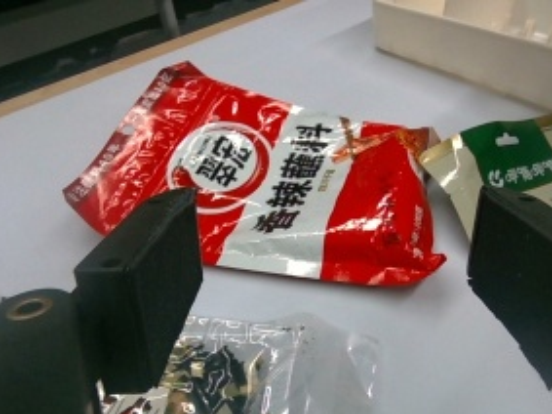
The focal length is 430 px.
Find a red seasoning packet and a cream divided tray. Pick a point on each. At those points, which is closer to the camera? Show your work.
Red seasoning packet: at (276, 186), depth: about 27.6 cm
Cream divided tray: at (504, 67), depth: about 33.7 cm
Comparison: 27.6 < 33.7
Closer: red seasoning packet
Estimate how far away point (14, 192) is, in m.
0.29
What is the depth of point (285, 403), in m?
0.17
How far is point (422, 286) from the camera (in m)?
0.23
